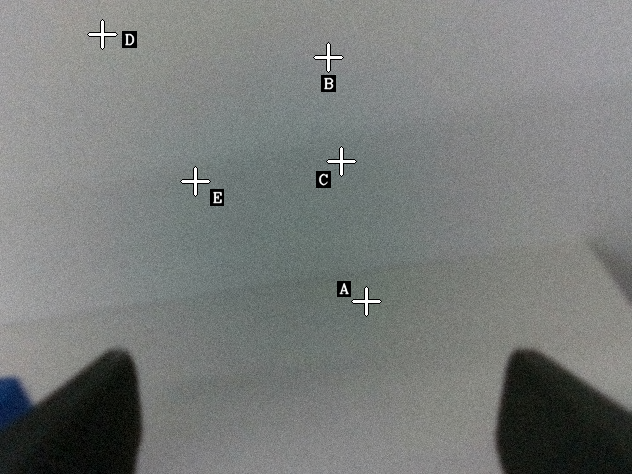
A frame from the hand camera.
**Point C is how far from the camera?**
Approximately 63.4 cm.

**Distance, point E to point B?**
About 19.5 cm apart.

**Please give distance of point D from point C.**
Looks like 27.1 cm.

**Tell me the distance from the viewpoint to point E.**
The depth is 64.7 cm.

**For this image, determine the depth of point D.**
It's 57.5 cm away.

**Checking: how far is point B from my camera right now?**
The camera is 58.2 cm from point B.

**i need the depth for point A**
I'd estimate 65.6 cm.

